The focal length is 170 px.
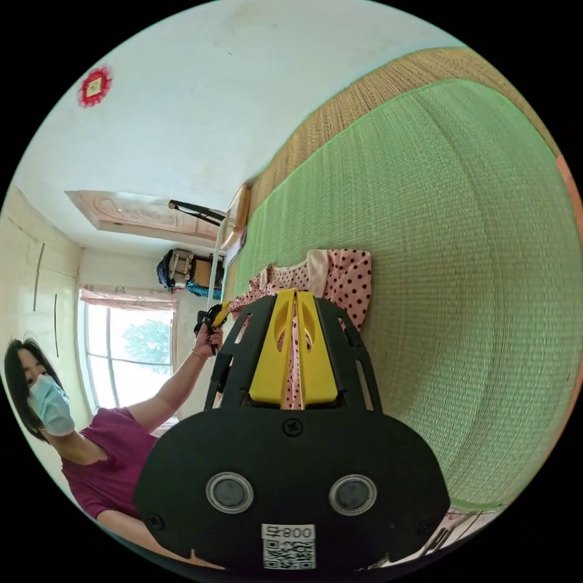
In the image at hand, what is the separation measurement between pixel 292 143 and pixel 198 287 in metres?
2.611

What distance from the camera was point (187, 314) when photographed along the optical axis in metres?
3.000

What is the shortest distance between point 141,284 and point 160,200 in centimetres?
220.0

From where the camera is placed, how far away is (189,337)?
3.028 meters

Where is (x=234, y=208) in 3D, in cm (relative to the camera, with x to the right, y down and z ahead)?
(-40.2, -59.4, 101.9)

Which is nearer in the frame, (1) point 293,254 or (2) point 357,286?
(2) point 357,286

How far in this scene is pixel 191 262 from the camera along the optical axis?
7.971 ft

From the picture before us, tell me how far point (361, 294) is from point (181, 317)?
3.590m

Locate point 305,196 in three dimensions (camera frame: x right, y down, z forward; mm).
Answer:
(34, -303, 462)

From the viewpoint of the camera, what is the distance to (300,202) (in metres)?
0.483

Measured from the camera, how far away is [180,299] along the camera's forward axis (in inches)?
114.99

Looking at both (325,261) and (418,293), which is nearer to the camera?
(418,293)

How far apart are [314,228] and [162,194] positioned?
1417 millimetres

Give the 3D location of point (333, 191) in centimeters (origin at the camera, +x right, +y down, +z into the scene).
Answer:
(9.6, -25.7, 36.4)

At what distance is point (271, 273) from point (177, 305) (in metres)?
3.199

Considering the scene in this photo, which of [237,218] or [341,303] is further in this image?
[237,218]

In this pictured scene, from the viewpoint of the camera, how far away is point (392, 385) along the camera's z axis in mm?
208

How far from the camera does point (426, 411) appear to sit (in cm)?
15.5

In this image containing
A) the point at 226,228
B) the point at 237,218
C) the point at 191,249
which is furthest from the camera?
the point at 191,249

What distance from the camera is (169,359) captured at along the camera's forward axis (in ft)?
9.699

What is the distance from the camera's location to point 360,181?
0.297m

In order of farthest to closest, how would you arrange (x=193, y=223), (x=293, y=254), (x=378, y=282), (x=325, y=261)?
(x=193, y=223), (x=293, y=254), (x=325, y=261), (x=378, y=282)

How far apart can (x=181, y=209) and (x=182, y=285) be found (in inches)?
60.85
